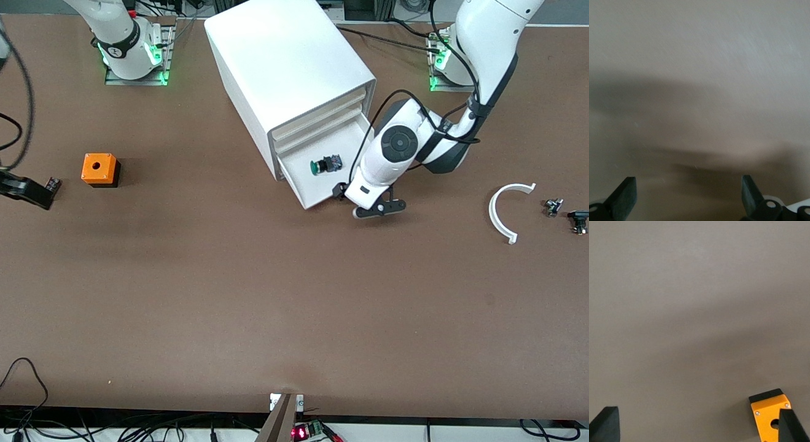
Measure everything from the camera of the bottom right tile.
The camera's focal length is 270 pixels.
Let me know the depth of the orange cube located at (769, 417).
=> 525 mm
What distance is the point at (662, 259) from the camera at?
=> 526 mm
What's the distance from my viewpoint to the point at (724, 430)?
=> 598 mm
